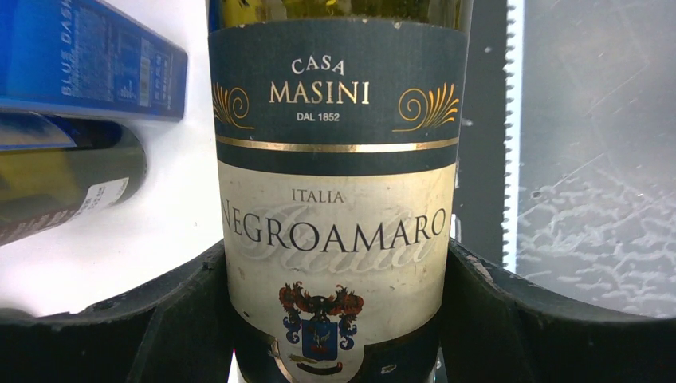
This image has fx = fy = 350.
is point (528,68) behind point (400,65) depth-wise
Yep
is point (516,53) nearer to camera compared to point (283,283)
Nope
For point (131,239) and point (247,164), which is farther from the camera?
Point (131,239)
